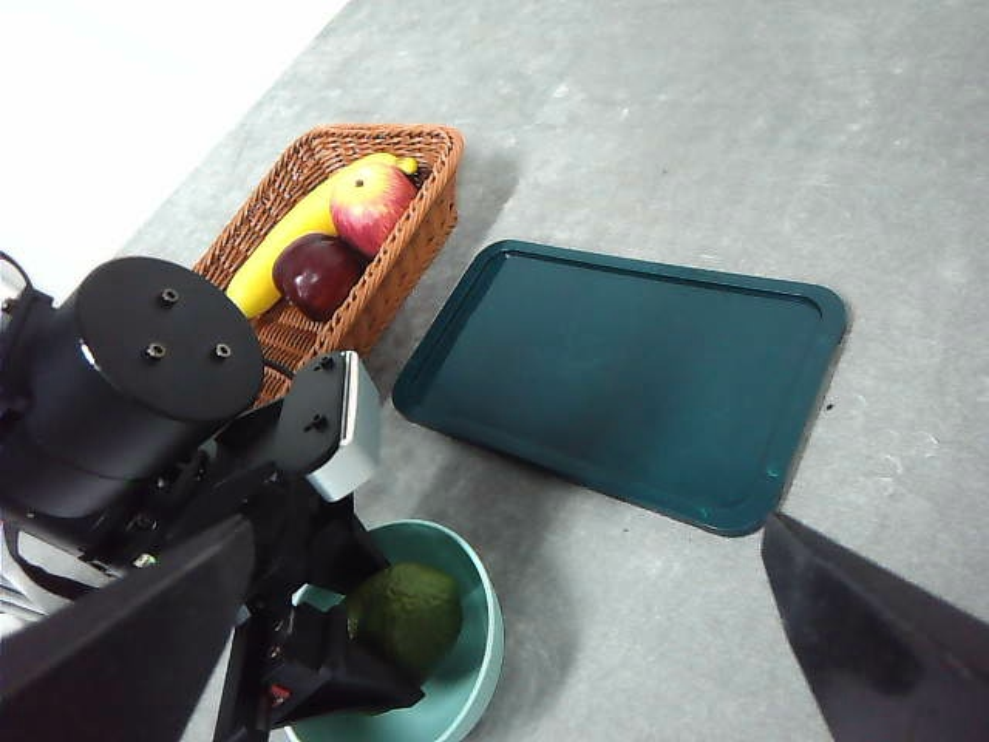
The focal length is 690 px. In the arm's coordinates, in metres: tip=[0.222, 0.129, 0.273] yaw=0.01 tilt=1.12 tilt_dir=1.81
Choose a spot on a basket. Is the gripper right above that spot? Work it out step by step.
Basket: pixel (394, 255)
Spot straight below the gripper: below the picture
Offset right in the picture ≈ -0.162 m
Offset up in the picture ≈ 0.324 m
Picture right, in the arm's axes = (cos(yaw), sin(yaw)) = (cos(0.01), sin(0.01)) = (1.000, 0.010)
Picture up, in the arm's axes = (-sin(yaw), cos(yaw)) = (-0.010, 1.000)
Move = offset right * picture right + offset up * picture up = -0.162 * (1.000, 0.010) + 0.324 * (-0.010, 1.000) = (-0.165, 0.322) m
New position = tip + move = (0.222, 0.129) + (-0.165, 0.322) = (0.057, 0.451) m
Length of the move = sqrt((-0.165)^2 + 0.322^2) = 0.362 m
Lined up (within 0.02 m)? 0.362 >= 0.02, so no
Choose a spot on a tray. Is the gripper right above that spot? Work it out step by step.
Tray: pixel (626, 379)
Spot straight below the gripper: below the picture
Offset right in the picture ≈ -0.023 m
Offset up in the picture ≈ 0.217 m
Picture right, in the arm's axes = (cos(yaw), sin(yaw)) = (cos(0.01), sin(0.01)) = (1.000, 0.010)
Picture up, in the arm's axes = (-sin(yaw), cos(yaw)) = (-0.010, 1.000)
Move = offset right * picture right + offset up * picture up = -0.023 * (1.000, 0.010) + 0.217 * (-0.010, 1.000) = (-0.025, 0.217) m
New position = tip + move = (0.222, 0.129) + (-0.025, 0.217) = (0.197, 0.346) m
Length of the move = sqrt((-0.025)^2 + 0.217^2) = 0.218 m
Lined up (within 0.02 m)? 0.218 >= 0.02, so no
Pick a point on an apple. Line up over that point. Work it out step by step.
Apple: pixel (373, 206)
Spot straight below the gripper: below the picture
Offset right in the picture ≈ -0.178 m
Offset up in the picture ≈ 0.372 m
Picture right, in the arm's axes = (cos(yaw), sin(yaw)) = (cos(0.01), sin(0.01)) = (1.000, 0.010)
Picture up, in the arm's axes = (-sin(yaw), cos(yaw)) = (-0.010, 1.000)
Move = offset right * picture right + offset up * picture up = -0.178 * (1.000, 0.010) + 0.372 * (-0.010, 1.000) = (-0.182, 0.370) m
New position = tip + move = (0.222, 0.129) + (-0.182, 0.370) = (0.040, 0.499) m
Length of the move = sqrt((-0.182)^2 + 0.370^2) = 0.412 m
Lined up already (within 0.02 m)? 0.412 >= 0.02, so no
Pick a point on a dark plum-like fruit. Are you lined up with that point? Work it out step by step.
Dark plum-like fruit: pixel (312, 274)
Spot straight below the gripper: below the picture
Offset right in the picture ≈ -0.229 m
Offset up in the picture ≈ 0.326 m
Picture right, in the arm's axes = (cos(yaw), sin(yaw)) = (cos(0.01), sin(0.01)) = (1.000, 0.010)
Picture up, in the arm's axes = (-sin(yaw), cos(yaw)) = (-0.010, 1.000)
Move = offset right * picture right + offset up * picture up = -0.229 * (1.000, 0.010) + 0.326 * (-0.010, 1.000) = (-0.232, 0.324) m
New position = tip + move = (0.222, 0.129) + (-0.232, 0.324) = (-0.010, 0.453) m
Length of the move = sqrt((-0.232)^2 + 0.324^2) = 0.398 m
Lined up (within 0.02 m)? 0.398 >= 0.02, so no
